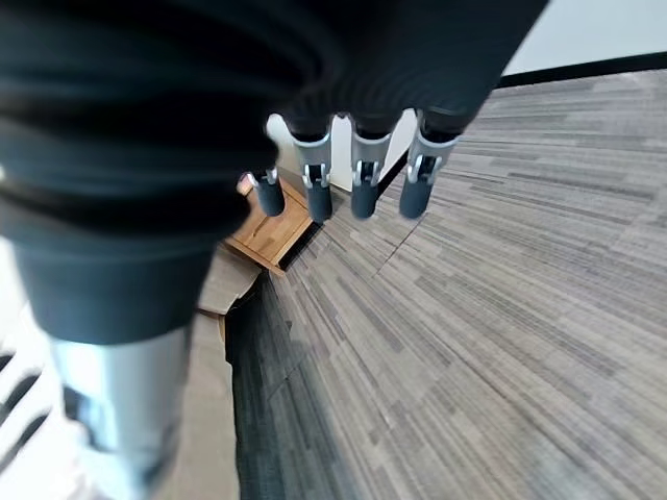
The surface at (54, 292) is how far from the camera? I need it in inches.
2.8
Camera distance of the surface at (488, 336)? I need it in inches.
27.7
Say the depth of the surface at (274, 275). I need it in inches.
66.0
How far is it from the surface at (274, 275) over to the surface at (488, 336)? I need it in inches.
44.8
Pick the farther one: the surface at (223, 232) or the surface at (618, 226).
surface at (618, 226)
farther from camera: the surface at (53, 344) or the surface at (636, 84)?
surface at (636, 84)
How far is it from the surface at (53, 344) over to the surface at (54, 292)? I need it in inches.
0.7
What is the distance between the surface at (223, 232) and the surface at (636, 84), measured point to point? I need it in inches.
44.5
